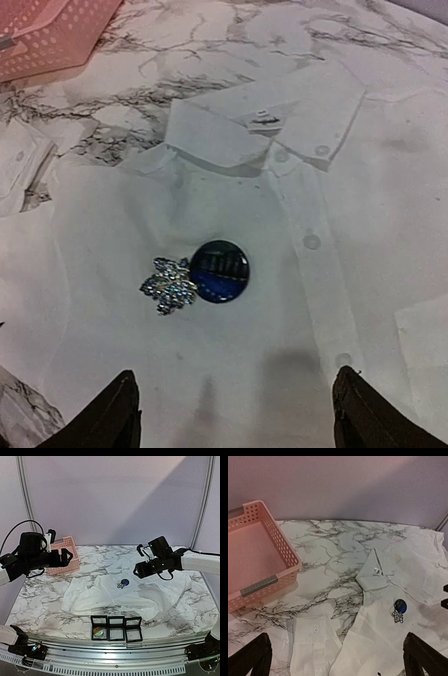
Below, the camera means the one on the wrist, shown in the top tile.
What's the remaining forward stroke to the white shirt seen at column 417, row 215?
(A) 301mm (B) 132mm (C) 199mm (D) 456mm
B

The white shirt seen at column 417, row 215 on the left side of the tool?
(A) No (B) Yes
A

